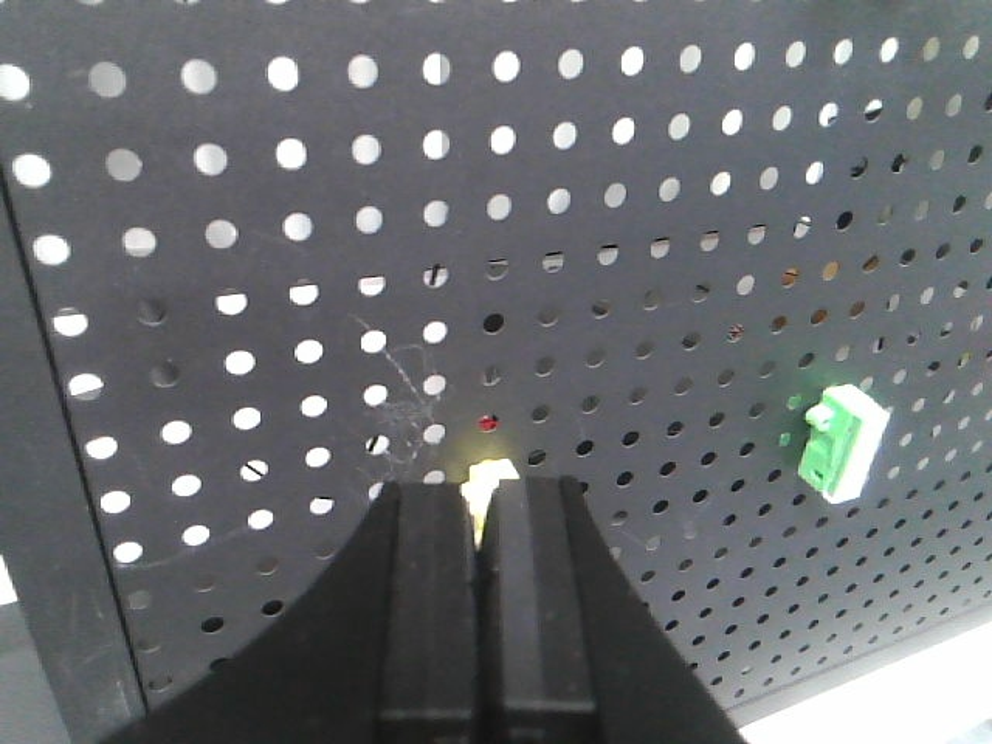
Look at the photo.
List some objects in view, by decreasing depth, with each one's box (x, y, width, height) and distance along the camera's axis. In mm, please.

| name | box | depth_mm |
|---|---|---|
| green and white block | [800, 384, 90, 120] | 243 |
| black perforated metal panel | [0, 0, 992, 707] | 213 |

